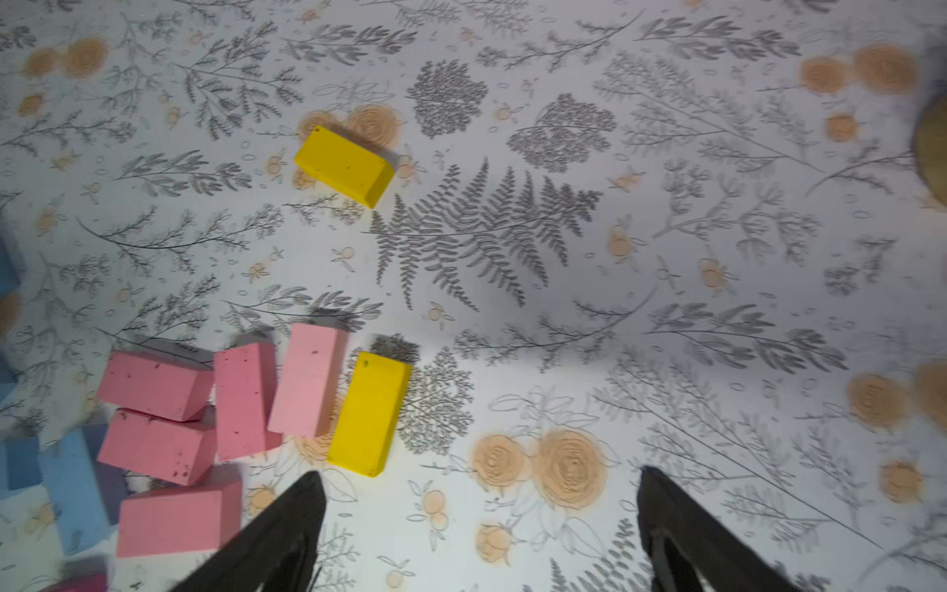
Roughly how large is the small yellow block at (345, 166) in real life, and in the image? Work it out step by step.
Physical size ≈ 6.4 cm
Opposite edges: (304, 144), (385, 188)
Apparent size = √((385 - 304)² + (188 - 144)²) = 92 px
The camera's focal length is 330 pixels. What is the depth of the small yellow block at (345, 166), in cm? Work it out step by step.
Distance from the camera = focal length × physical size / apparent size = 330 × 6.4 / 92 = 23.0 cm
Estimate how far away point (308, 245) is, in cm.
23.2
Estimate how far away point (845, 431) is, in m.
0.185
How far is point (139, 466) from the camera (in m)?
0.194
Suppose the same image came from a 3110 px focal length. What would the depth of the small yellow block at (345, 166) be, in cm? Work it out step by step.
Distance from the camera = focal length × physical size / apparent size = 3110 × 6.4 / 92 = 216.3 cm
